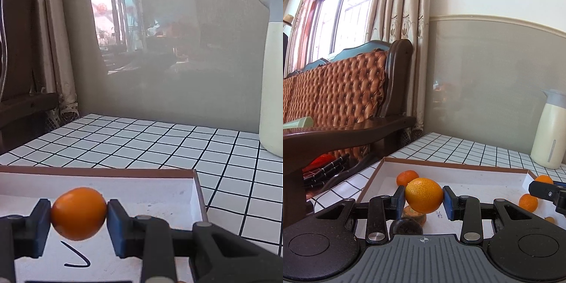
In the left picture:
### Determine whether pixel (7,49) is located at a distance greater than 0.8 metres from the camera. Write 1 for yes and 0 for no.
0

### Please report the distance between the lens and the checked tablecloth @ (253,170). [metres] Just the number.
0.39

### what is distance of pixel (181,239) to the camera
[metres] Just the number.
0.09

